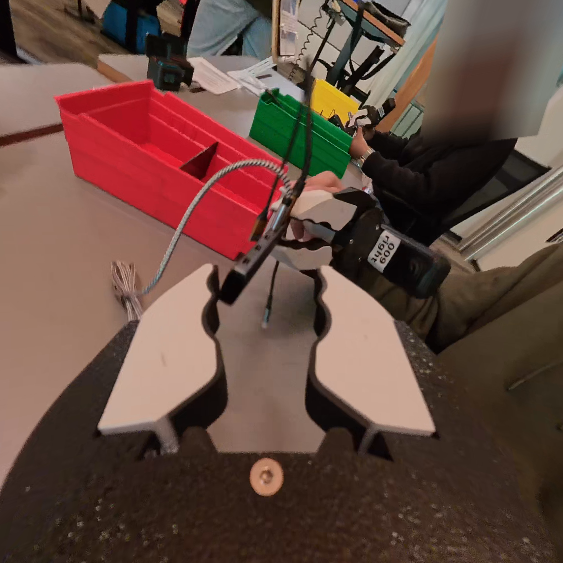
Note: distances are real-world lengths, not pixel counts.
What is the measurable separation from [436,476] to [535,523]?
0.336 metres

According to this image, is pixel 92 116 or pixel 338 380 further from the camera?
pixel 92 116

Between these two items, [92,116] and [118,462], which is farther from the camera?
[92,116]

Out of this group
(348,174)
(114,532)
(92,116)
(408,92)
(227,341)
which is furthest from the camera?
(408,92)

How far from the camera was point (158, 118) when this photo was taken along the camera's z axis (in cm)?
50.1

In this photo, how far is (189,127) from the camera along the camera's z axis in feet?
1.645

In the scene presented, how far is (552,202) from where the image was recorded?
3119mm

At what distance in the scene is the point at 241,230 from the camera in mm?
388

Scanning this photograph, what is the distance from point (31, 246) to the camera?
0.293m

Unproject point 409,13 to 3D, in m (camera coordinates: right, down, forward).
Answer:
(2.091, -4.426, 4.794)

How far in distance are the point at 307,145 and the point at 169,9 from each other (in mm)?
6104

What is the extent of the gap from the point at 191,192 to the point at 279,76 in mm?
1549

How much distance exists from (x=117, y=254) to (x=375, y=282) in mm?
359

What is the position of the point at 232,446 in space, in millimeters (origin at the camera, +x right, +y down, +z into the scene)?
(-50, 166, 264)

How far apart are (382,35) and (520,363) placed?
287.4 centimetres

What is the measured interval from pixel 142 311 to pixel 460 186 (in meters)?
1.095

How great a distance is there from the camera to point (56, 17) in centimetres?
238.8

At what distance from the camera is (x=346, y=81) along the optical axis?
111.89 inches

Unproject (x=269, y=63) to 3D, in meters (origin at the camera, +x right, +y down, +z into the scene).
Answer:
(-0.051, -0.815, 1.053)

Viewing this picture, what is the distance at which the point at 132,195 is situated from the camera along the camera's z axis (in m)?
0.390

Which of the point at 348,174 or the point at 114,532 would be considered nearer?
the point at 114,532

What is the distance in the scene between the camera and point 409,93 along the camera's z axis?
3.232m

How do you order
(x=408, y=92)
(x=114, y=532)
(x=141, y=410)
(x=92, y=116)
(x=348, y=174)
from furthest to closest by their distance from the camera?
(x=408, y=92), (x=348, y=174), (x=92, y=116), (x=141, y=410), (x=114, y=532)
